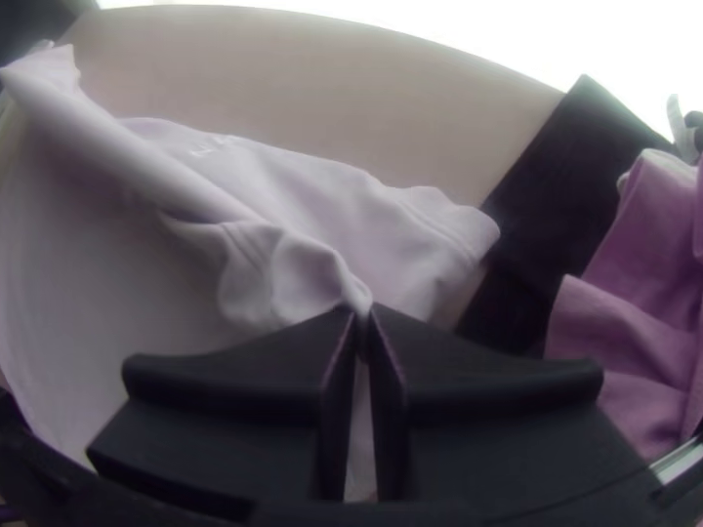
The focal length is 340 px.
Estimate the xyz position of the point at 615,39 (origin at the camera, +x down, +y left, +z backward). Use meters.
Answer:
(-0.203, -0.252, -0.187)

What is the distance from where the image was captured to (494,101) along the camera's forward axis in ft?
0.625

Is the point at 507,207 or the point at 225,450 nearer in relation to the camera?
the point at 225,450

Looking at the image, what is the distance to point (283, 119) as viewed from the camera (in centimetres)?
21.1

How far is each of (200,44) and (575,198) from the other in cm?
34.0

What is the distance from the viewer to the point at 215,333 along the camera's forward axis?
18.8 centimetres

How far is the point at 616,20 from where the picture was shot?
0.180 metres

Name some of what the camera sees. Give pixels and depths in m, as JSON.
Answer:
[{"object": "black cloth", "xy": [558, 216], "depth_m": 0.156}]

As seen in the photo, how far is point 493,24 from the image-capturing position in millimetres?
205

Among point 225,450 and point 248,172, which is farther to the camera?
point 248,172

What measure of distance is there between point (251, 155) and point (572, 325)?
163 millimetres

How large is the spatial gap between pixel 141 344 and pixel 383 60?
0.265 metres

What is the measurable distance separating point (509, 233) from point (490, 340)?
0.057m

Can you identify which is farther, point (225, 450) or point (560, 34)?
point (560, 34)

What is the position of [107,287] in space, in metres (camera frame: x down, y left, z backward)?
(0.025, 0.188, -0.209)

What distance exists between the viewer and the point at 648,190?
85 millimetres

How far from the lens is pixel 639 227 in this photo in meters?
0.090

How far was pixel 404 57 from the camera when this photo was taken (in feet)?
0.683
